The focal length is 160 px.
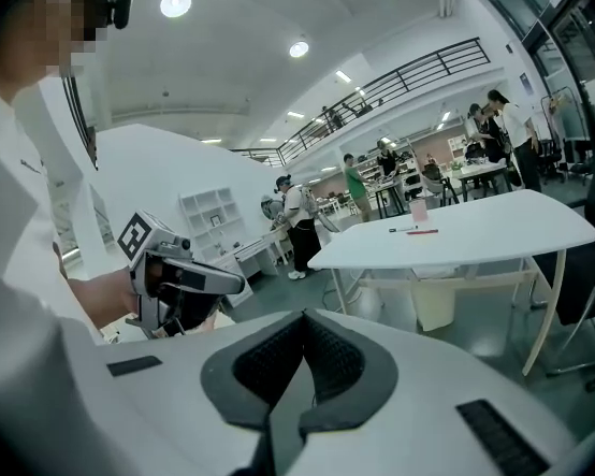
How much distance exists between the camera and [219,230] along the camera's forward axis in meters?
2.784

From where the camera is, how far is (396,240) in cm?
66.6

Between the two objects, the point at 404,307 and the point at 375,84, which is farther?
the point at 375,84

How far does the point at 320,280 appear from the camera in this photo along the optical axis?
2258mm

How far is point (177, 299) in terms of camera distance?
7.89 inches

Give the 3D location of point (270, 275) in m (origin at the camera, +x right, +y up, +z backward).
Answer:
(-0.537, -0.737, -3.137)

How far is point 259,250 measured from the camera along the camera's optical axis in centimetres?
293.9

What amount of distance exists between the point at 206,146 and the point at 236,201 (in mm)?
1301

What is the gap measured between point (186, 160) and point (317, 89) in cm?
498.9

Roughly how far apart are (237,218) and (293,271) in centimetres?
148.3

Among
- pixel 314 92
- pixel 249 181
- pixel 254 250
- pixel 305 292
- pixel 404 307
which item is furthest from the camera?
pixel 314 92

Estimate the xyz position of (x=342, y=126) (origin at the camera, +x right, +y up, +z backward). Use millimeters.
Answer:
(1422, 3616, -4479)

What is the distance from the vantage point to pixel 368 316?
4.046ft

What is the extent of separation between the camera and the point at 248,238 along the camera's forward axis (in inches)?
126.15

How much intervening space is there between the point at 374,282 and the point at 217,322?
1.100 m

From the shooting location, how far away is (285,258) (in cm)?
343.2

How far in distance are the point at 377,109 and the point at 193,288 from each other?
5.347 m

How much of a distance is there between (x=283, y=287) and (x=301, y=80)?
608.5cm

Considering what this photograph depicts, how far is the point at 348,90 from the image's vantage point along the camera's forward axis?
403.1 centimetres

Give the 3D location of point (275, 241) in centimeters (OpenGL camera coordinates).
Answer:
(-45.9, -6.8, -336.4)

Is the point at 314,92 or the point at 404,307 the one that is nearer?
the point at 404,307

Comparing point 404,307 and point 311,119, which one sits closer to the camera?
point 404,307

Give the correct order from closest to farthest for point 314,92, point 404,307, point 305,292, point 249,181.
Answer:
point 404,307, point 305,292, point 249,181, point 314,92
